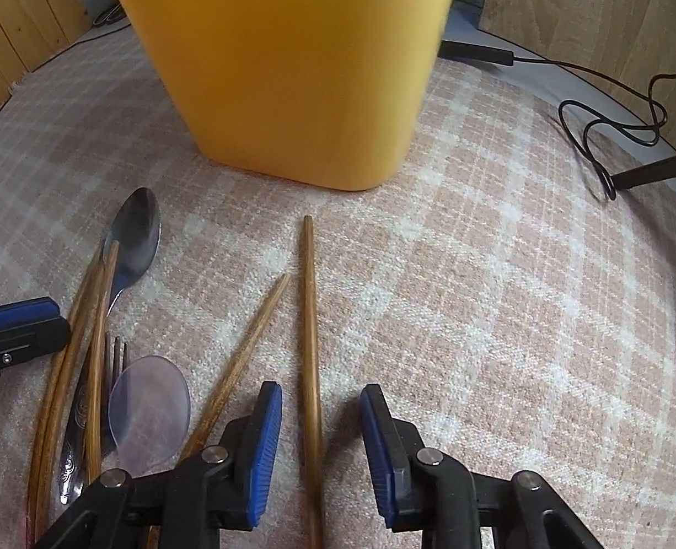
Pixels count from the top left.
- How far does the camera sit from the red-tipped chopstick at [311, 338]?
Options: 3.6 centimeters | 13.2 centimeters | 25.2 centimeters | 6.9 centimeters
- 13.2 centimeters
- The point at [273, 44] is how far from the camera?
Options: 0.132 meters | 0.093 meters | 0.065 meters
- 0.093 meters
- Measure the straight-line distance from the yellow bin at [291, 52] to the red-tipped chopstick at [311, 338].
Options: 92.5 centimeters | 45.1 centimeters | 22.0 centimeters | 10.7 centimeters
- 10.7 centimeters
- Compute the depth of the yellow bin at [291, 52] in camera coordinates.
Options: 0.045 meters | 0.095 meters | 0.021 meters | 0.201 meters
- 0.095 meters
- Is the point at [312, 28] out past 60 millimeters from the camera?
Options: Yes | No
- Yes
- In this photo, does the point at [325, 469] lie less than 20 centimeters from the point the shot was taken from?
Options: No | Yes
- Yes
